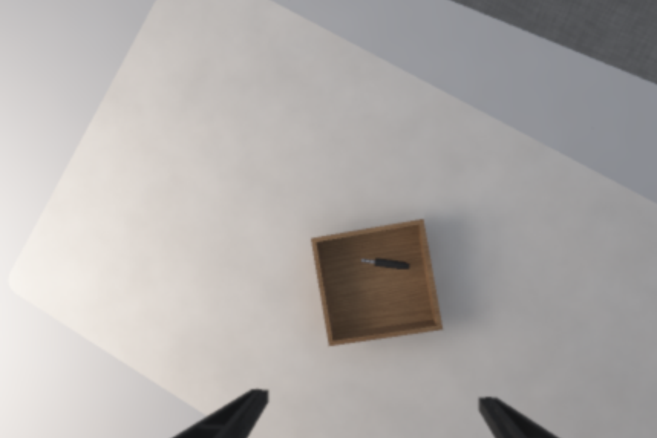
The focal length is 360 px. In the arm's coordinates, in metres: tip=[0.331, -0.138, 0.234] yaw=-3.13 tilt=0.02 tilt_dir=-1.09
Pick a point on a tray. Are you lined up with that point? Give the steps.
Tray: at (374, 288)
Going straight down, the gripper lands at: (373, 285)
Offset right in the picture ≈ 0.001 m
Offset up in the picture ≈ -0.003 m
Picture right, in the arm's axes = (cos(yaw), sin(yaw)) = (cos(-3.13), sin(-3.13)) = (-1.000, -0.012)
Picture up, in the arm's axes = (-sin(yaw), cos(yaw)) = (0.012, -1.000)
Move = offset right × picture right + offset up × picture up = 0.001 × (-1.000, -0.012) + (-0.003) × (0.012, -1.000) = (-0.001, 0.003) m
Goal = tip + move = (0.331, -0.138) + (-0.001, 0.003) = (0.330, -0.135) m
Length of the move = √((-0.001)² + 0.003²) = 0.003 m
Lined up (within 0.02 m)? 0.003 < 0.02, so yes
